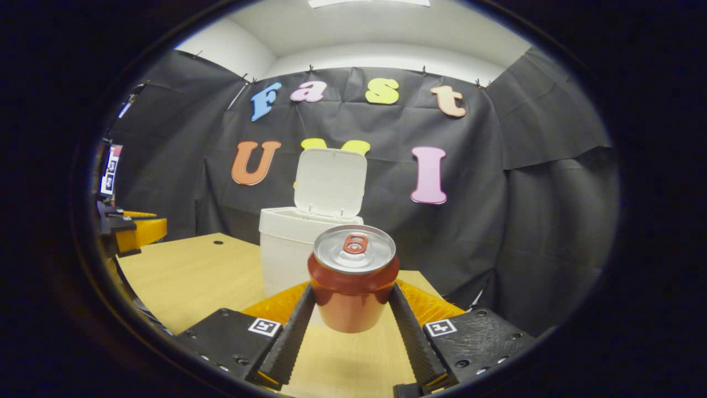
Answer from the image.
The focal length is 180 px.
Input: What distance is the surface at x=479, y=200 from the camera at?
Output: 69.2 cm.
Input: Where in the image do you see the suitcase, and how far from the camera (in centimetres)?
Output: No suitcase in view.
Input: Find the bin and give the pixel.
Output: x=286, y=249
